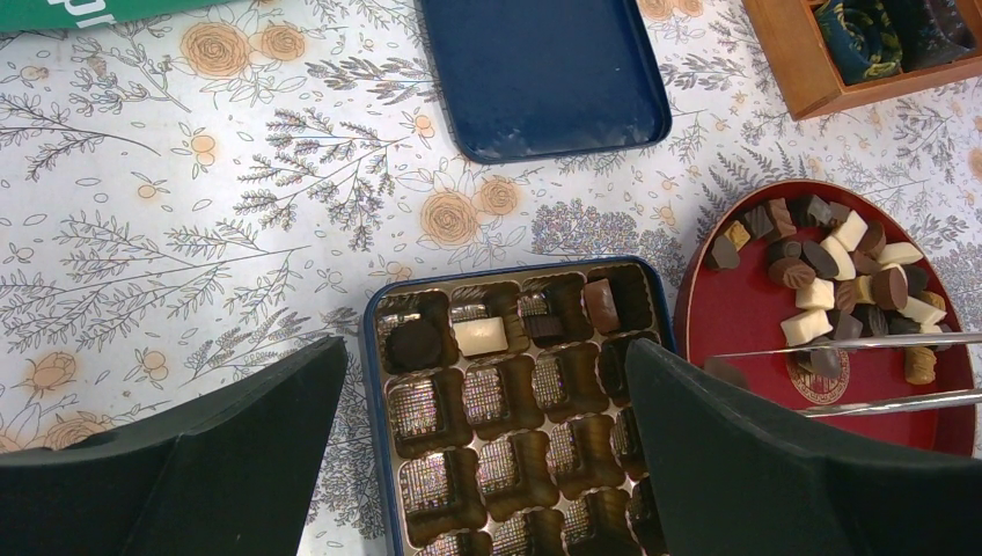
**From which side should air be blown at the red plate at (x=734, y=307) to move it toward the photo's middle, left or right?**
Right.

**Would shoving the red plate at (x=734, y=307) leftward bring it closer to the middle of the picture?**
Yes.

